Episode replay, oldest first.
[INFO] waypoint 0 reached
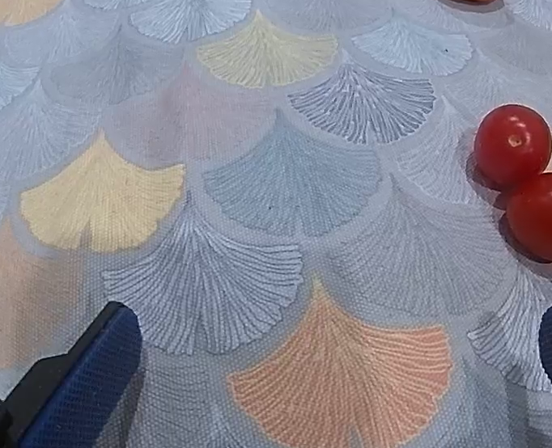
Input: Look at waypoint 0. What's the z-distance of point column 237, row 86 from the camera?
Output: Approx. 18.6 cm
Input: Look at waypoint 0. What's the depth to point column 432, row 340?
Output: Approx. 13.0 cm
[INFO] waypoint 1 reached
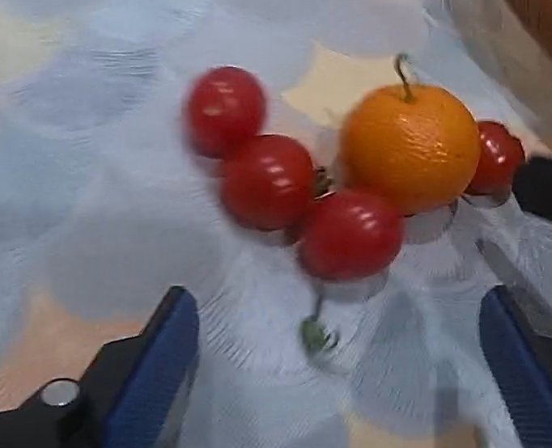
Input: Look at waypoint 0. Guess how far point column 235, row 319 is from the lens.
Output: Approx. 13.4 cm
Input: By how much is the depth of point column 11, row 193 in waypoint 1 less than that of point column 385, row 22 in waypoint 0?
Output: 6.5 cm
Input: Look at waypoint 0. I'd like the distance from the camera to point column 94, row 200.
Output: Approx. 15.4 cm
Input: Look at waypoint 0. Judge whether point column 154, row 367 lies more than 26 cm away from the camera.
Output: No
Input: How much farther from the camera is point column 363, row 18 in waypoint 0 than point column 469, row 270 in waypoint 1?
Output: 5.3 cm
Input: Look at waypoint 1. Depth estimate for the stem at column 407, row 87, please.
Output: Approx. 14.7 cm
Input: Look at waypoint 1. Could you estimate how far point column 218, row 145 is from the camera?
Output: Approx. 15.0 cm
